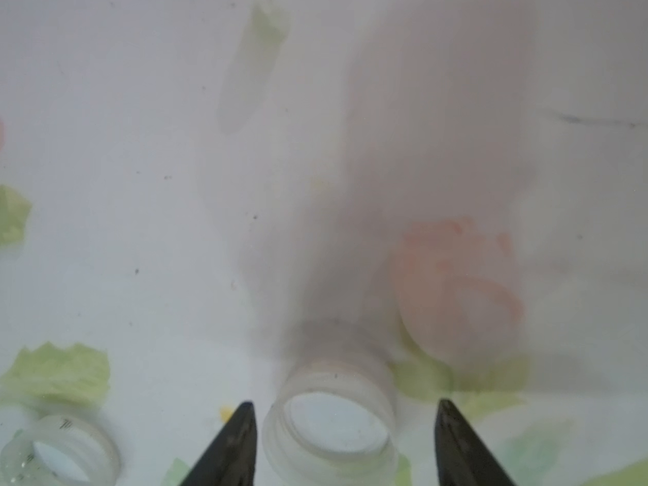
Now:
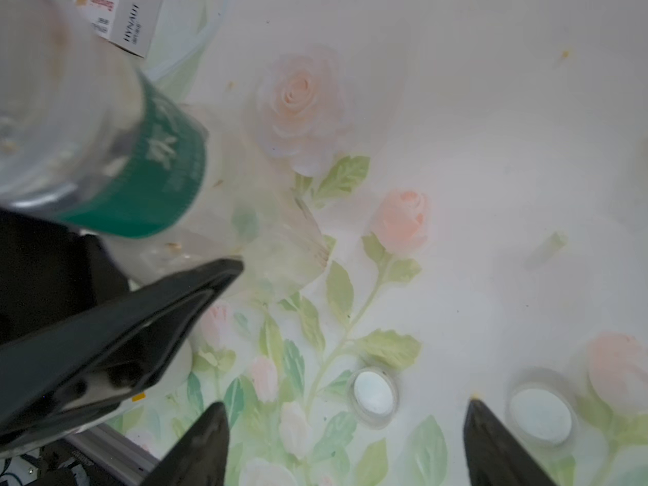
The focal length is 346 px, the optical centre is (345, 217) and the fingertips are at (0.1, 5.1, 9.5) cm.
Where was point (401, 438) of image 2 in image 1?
out of view
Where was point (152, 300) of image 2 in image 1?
out of view
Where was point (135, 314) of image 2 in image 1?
out of view
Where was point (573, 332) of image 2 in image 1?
[355, 244]
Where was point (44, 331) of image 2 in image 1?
out of view
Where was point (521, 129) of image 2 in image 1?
out of view
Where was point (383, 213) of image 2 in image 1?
out of view
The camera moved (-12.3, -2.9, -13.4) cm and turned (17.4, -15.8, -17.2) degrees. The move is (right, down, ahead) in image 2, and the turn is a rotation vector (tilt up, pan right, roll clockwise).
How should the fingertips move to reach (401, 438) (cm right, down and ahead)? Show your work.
Match in image 1: out of view, so can't triangulate
Estimated depth ≈ 26.4 cm
Right of the camera ≈ 4.3 cm
Down from the camera ≈ 15.7 cm
Offset = (right, down, depth) - fingertips = (4.3, 15.7, 26.4) - (0.1, 5.1, 9.5) = (4.2, 10.6, 16.9) cm
Is that point where the fingertips would close? no
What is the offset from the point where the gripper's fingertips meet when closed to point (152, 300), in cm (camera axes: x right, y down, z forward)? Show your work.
Match in image 1: out of view, so can't triangulate
Estimated depth ≈ 11.0 cm
Right of the camera ≈ -6.1 cm
Down from the camera ≈ 2.4 cm
Offset = (right, down, depth) - fingertips = (-6.1, 2.4, 11.0) - (0.1, 5.1, 9.5) = (-6.2, -2.7, 1.5) cm
Is that point where the fingertips would close? no
